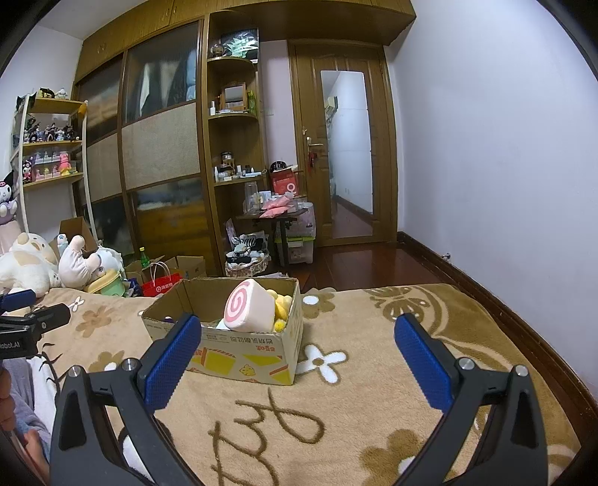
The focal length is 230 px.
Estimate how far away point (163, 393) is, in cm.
6.2
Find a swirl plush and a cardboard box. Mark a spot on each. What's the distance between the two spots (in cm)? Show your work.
Swirl plush: pixel (250, 306), depth ≈ 27.8 cm
Cardboard box: pixel (246, 356), depth ≈ 28.8 cm
Offset in the image plane ≈ 7.8 cm
Depth offset = 28.8 - 27.8 = 1.0 cm
Total distance = sqrt(offset in the image plane^2 + depth offset^2) = sqrt(7.8^2 + 1.0^2) = 7.9 cm
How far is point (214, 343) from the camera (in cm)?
28.6
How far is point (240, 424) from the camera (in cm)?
23.6
